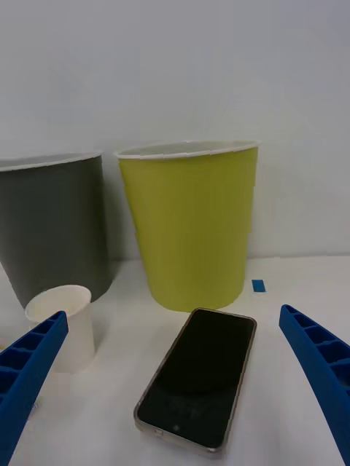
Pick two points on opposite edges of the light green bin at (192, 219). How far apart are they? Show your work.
Real size ≈ 16.4 cm
Opposite edges: (136, 232), (250, 220)
Size in pixels = sqrt((250 - 136)^2 + (232 - 220)^2) = 115 px
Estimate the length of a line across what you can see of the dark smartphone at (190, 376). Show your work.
Real size ≈ 7.8 cm
Opposite edges: (158, 368), (238, 389)
Size in pixels = sqrt((238 - 158)^2 + (389 - 368)^2) = 83 px
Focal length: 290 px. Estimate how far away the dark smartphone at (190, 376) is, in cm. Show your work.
Distance from the camera = focal length * real size / size in pixels = 290 * 7.8 / 83 = 27.3 cm
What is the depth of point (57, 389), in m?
0.313
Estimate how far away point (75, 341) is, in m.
0.319
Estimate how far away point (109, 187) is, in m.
0.541
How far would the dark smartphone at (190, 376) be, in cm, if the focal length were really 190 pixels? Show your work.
Distance from the camera = focal length * real size / size in pixels = 190 * 7.8 / 83 = 17.9 cm
